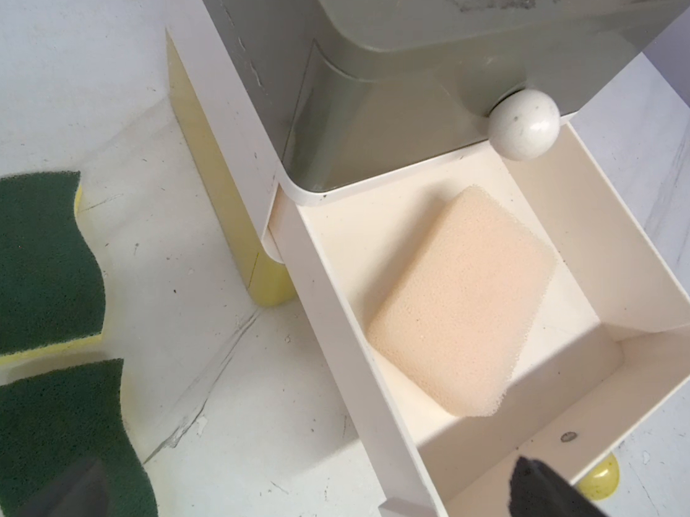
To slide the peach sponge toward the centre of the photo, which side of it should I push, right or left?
Right

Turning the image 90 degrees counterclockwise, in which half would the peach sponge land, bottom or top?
Top

